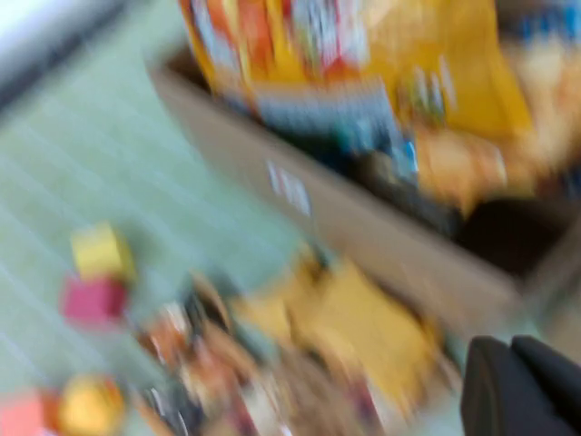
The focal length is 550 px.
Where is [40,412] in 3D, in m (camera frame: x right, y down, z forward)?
(-0.178, 0.131, 0.399)

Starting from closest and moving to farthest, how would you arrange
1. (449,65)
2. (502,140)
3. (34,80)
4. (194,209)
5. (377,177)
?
1. (449,65)
2. (502,140)
3. (377,177)
4. (194,209)
5. (34,80)

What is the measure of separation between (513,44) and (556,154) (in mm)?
78

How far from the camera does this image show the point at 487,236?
0.434 metres

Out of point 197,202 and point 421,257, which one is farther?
point 197,202

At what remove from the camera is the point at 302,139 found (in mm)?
393

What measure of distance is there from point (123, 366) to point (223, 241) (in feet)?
0.421

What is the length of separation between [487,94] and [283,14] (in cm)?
12.5

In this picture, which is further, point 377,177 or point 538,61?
point 377,177

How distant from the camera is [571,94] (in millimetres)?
332

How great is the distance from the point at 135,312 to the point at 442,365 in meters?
0.245

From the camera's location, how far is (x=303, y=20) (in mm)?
303

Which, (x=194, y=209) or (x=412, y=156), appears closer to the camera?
(x=412, y=156)

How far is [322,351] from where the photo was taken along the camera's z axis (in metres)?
0.399

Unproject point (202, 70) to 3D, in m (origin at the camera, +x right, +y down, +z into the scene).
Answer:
(-0.062, -0.116, 0.402)

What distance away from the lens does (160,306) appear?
455 millimetres

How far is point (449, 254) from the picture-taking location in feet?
0.916

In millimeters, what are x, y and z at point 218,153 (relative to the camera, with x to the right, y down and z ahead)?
(-57, -62, 447)

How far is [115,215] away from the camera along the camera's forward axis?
50.1cm

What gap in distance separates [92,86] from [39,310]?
0.242 metres

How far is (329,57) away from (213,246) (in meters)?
0.215

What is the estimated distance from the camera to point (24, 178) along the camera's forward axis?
53.6 cm

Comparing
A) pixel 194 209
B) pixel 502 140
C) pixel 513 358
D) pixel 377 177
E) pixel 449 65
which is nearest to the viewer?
pixel 513 358
